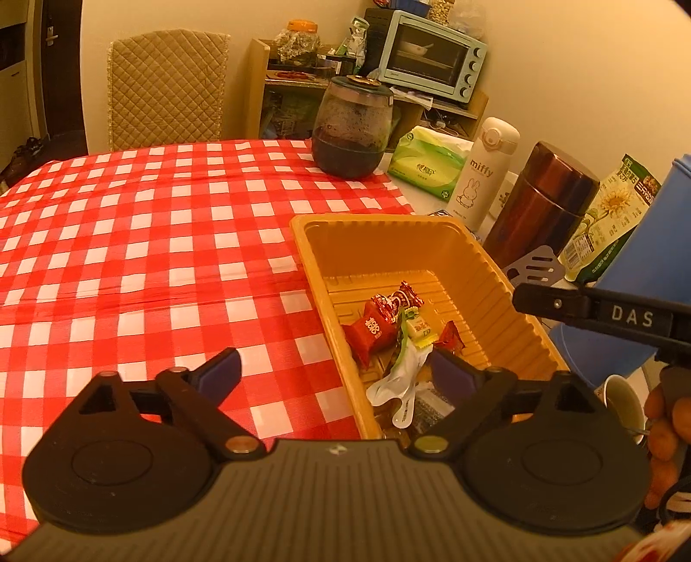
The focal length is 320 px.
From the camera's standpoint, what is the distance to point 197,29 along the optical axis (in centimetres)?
88.1

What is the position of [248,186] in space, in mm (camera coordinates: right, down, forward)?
(-127, -126, 447)

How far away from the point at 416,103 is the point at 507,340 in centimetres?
101.9

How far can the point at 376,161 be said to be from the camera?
0.516 m

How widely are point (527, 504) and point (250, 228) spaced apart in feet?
1.277

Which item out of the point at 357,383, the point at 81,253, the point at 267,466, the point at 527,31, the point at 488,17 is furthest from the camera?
the point at 488,17

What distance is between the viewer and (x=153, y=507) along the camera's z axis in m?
0.037

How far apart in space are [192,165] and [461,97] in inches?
45.05

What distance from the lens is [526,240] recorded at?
0.383 meters

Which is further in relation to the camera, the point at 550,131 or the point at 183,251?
the point at 550,131

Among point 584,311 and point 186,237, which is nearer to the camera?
point 584,311

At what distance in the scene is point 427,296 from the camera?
1.195 ft

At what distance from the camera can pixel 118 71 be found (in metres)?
0.716

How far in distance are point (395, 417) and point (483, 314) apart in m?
0.171

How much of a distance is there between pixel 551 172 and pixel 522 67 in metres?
0.940

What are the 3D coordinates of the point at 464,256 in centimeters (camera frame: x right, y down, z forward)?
(15.0, -2.0, 35.6)

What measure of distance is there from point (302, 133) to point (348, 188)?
3.155 ft

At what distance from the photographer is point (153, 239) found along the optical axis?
339mm

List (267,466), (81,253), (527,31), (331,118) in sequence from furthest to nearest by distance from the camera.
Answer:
(527,31)
(331,118)
(81,253)
(267,466)

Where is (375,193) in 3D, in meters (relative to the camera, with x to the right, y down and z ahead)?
(0.064, -0.128, 0.508)

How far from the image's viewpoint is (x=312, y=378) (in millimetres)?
264

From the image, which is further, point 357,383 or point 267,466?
point 357,383

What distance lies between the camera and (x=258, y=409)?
23.4 centimetres
